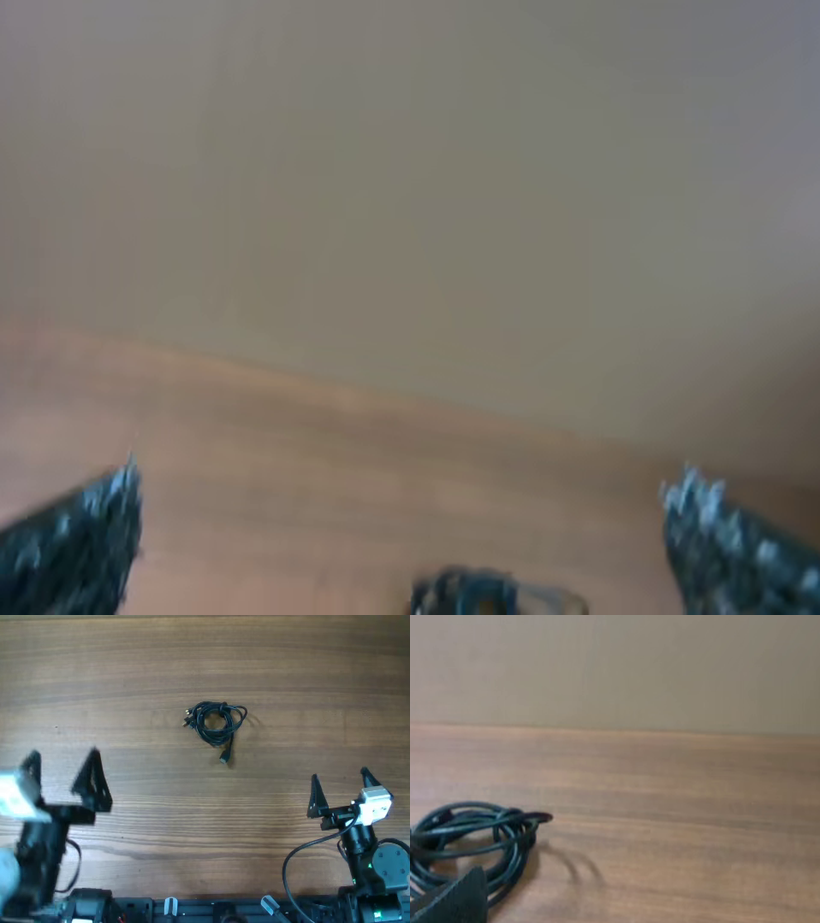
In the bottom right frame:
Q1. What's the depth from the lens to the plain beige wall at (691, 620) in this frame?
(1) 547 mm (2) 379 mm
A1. 1

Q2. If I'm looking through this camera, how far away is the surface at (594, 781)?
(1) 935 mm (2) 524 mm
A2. 2

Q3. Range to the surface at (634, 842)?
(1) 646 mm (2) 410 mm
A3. 2

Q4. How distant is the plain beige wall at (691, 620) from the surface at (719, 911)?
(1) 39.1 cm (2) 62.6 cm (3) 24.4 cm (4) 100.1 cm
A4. 1

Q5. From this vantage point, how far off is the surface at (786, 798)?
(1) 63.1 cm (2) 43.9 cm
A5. 2

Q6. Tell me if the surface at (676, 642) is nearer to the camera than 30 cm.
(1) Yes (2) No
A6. 2

